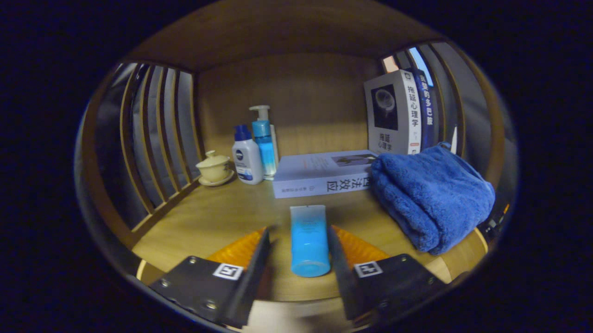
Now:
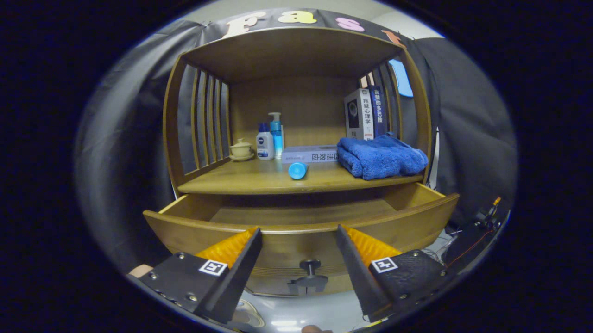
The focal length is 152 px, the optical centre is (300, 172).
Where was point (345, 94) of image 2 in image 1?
[367, 76]
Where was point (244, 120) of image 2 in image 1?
[216, 120]
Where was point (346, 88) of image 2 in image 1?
[365, 69]
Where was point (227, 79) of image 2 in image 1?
[188, 65]
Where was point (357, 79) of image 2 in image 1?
[380, 58]
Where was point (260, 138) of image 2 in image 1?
[238, 152]
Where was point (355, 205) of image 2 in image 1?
hidden
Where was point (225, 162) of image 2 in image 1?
[194, 189]
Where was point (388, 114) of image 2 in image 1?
[441, 113]
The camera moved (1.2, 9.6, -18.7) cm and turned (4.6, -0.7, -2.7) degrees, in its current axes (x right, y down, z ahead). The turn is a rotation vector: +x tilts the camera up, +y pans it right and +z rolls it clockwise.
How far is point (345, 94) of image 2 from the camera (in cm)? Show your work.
In image 1: (367, 76)
Lens distortion: too large to triangulate
Estimated depth: about 51.7 cm
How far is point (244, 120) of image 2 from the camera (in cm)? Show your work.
In image 1: (216, 120)
Lens distortion: too large to triangulate
Estimated depth: about 53.5 cm
